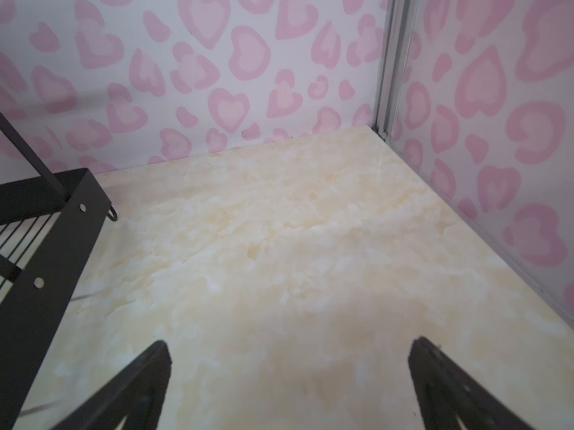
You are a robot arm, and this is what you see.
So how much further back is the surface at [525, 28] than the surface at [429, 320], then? 0.040 meters
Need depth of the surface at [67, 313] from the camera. 0.235 meters
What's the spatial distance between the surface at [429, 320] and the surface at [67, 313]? 0.335 meters
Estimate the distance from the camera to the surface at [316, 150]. 0.417 meters
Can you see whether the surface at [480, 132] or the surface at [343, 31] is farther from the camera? the surface at [343, 31]
